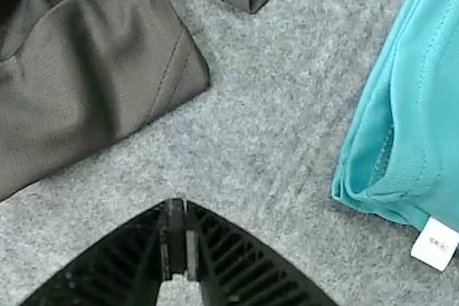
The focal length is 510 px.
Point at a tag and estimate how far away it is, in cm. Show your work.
Pixel: (437, 241)
Edges: (425, 263), (447, 226)
Span in pixels = √((447 − 425)² + (263 − 226)²) = 43 px
True span ≈ 1.6 cm
Depth = focal length × true span ÷ span in pixels = 510 × 1.6 ÷ 43 = 19.0 cm
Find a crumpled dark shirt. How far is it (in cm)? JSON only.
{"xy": [50, 35], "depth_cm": 17.9}
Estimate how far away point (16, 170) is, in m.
0.180
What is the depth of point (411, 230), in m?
0.203
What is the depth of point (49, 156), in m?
0.183
